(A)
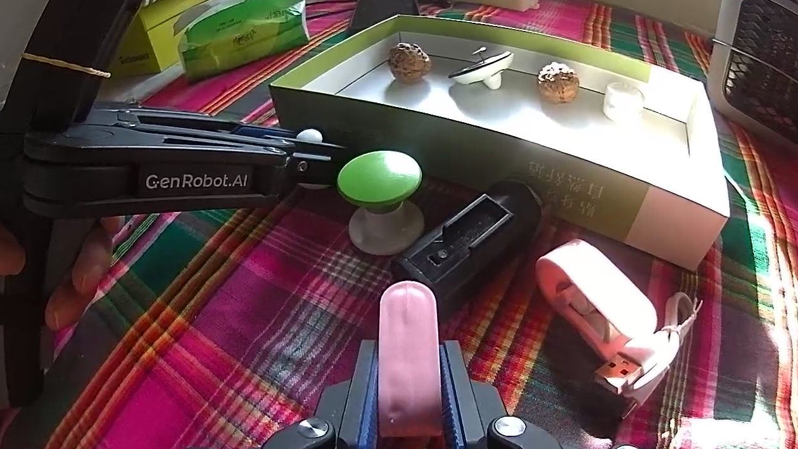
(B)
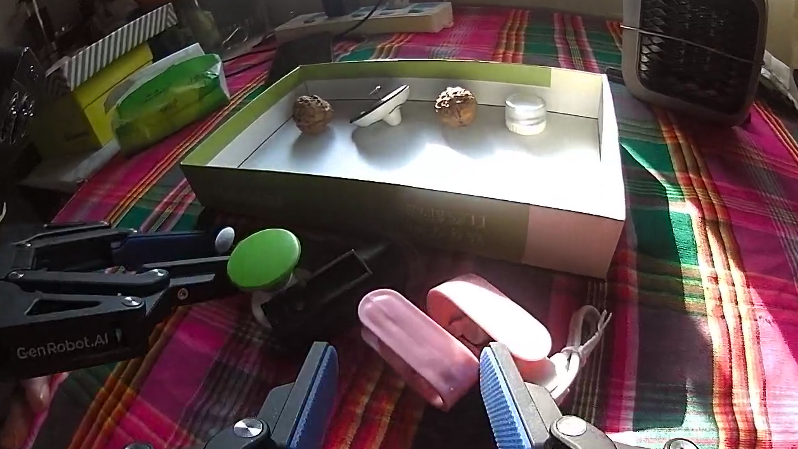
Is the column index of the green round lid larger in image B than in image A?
no
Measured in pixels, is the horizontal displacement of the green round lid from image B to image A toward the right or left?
right
